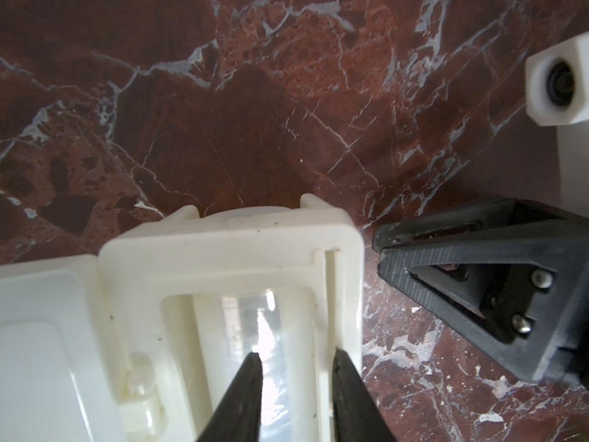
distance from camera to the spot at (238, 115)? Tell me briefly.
Somewhere near 15.2 centimeters.
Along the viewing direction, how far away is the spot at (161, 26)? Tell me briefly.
Depth: 13.7 centimeters.
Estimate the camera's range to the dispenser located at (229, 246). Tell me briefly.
Roughly 8.6 centimeters from the viewpoint.
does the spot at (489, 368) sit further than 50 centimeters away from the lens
no
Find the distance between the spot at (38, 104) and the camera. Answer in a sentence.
I'd say 13.9 centimeters.
